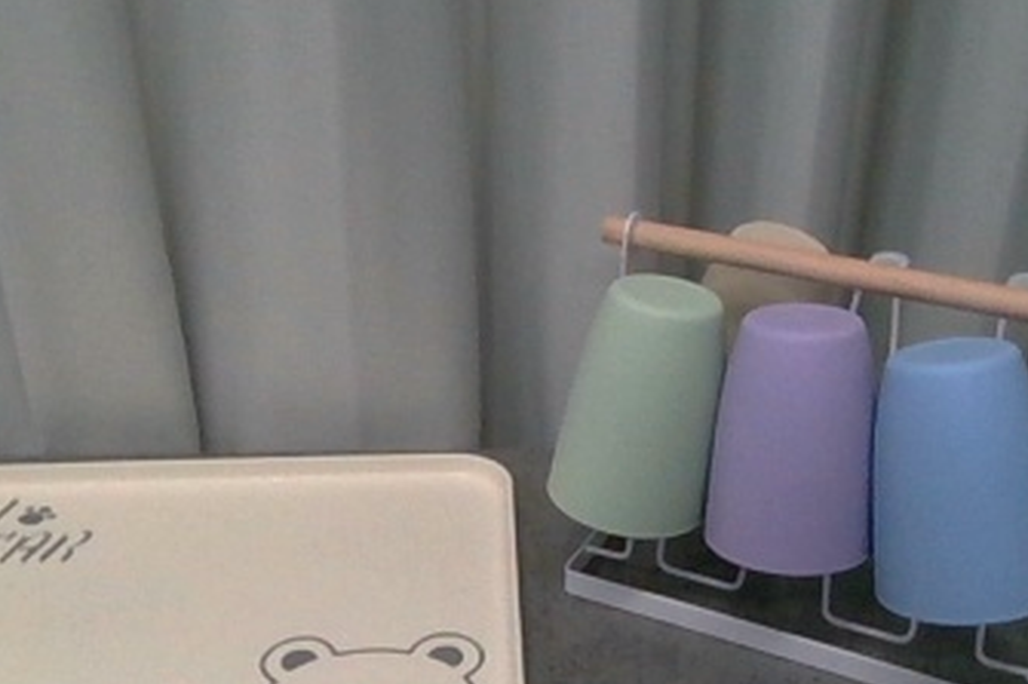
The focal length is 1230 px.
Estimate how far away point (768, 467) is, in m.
0.54
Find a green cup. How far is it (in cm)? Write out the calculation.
Pixel: (630, 458)
Edge pixels: (617, 535), (669, 277)
Span in the image = sqrt((669 - 617)^2 + (535 - 277)^2) = 263 px
True span ≈ 12.4 cm
Depth = focal length * true span / span in the image = 1230 * 12.4 / 263 = 58.0 cm
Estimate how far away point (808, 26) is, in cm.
65.2
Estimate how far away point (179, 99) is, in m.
0.66
